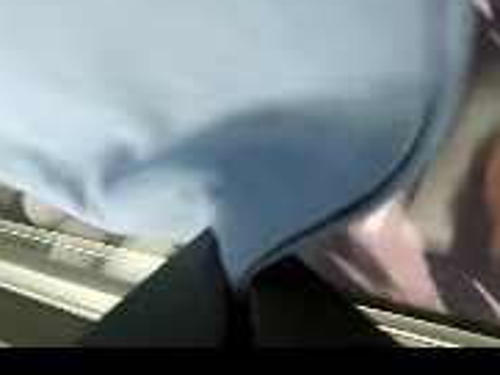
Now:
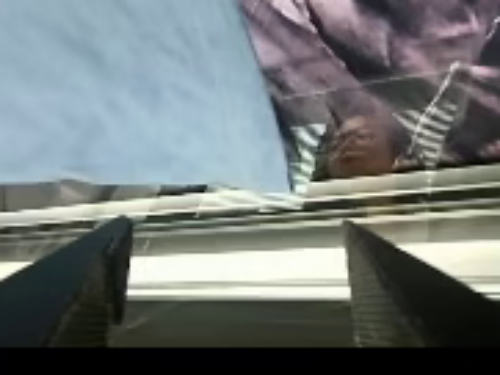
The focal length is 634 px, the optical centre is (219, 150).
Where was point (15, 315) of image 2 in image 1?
on the gripper
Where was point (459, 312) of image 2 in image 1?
on the gripper
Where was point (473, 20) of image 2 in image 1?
out of view
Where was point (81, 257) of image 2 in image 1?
on the gripper
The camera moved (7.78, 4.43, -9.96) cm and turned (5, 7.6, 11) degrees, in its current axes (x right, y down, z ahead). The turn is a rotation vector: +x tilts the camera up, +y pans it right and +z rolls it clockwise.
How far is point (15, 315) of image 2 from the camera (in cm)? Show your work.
In image 1: it moves with the camera, so can't triangulate
Depth ~ 10.6 cm
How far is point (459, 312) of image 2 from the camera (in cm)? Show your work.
In image 1: it moves with the camera, so can't triangulate
Depth ~ 11.1 cm
